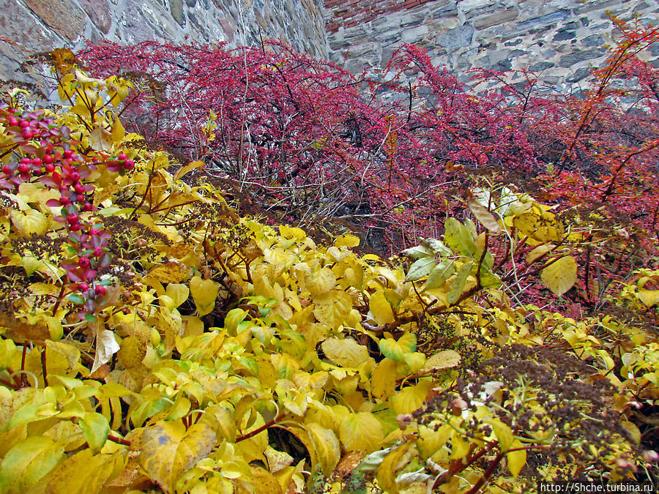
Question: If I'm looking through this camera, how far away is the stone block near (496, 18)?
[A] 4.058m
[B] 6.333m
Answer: A

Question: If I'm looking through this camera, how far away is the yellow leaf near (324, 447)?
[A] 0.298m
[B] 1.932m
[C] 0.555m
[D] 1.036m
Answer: C

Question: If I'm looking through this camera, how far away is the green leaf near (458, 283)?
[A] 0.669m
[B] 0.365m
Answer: A

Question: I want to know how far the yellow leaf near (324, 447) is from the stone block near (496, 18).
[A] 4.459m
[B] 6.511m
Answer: A

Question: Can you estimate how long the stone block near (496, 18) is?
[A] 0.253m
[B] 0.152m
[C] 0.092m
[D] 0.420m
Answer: D

